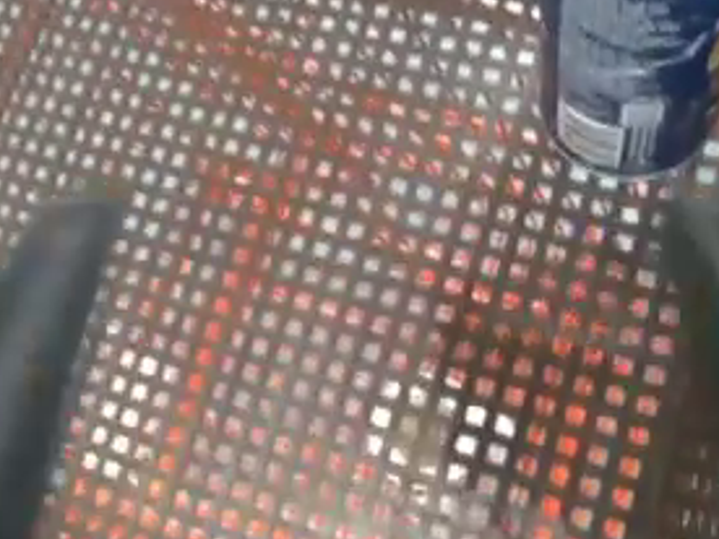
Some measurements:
depth at the spot at <157, 433> (mm): 329
the spot at <196, 300> depth (from camera) (mm): 342
the spot at <196, 300> to the spot at <141, 173> straight line (mm): 64
the spot at <243, 365> depth (mm): 330
the spot at <454, 144> z-depth (mm): 334
more distant of the spot at <141, 173> / the spot at <483, 386>: spot at <141, 173>
